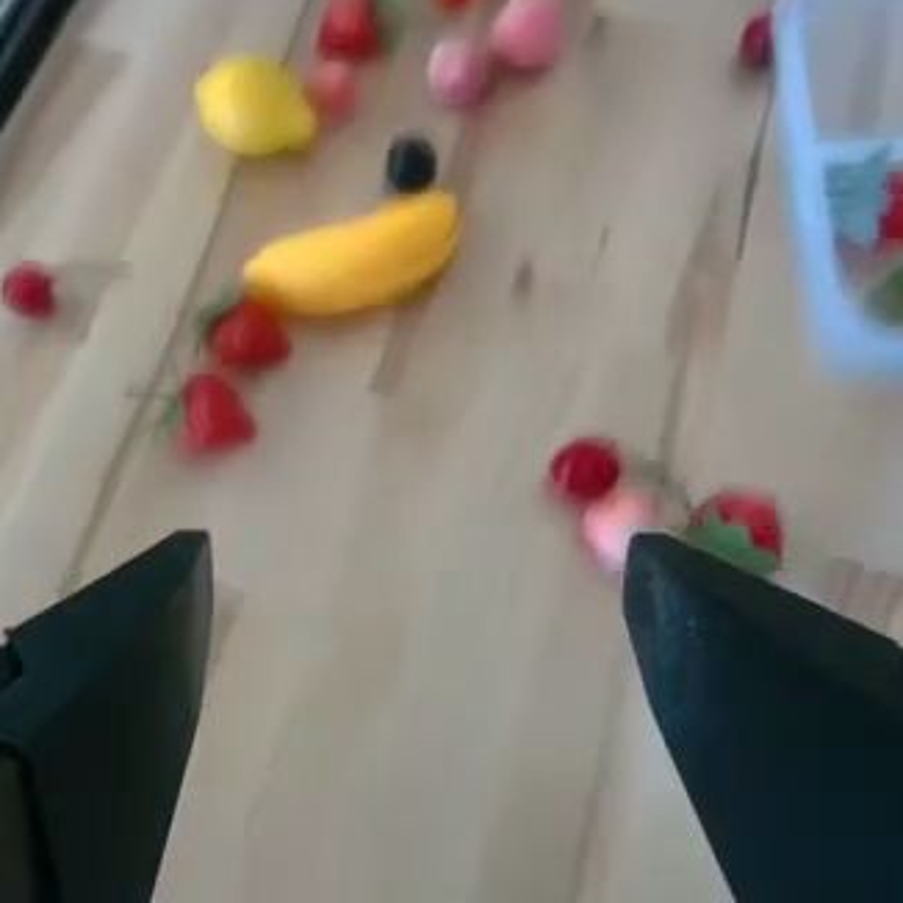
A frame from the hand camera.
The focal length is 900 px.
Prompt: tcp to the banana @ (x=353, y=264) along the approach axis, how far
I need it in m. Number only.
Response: 0.266

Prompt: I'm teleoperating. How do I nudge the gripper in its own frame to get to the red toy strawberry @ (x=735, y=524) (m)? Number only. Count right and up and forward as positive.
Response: [0.126, -0.087, 0.181]

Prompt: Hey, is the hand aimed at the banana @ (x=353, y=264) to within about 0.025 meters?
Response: Yes.

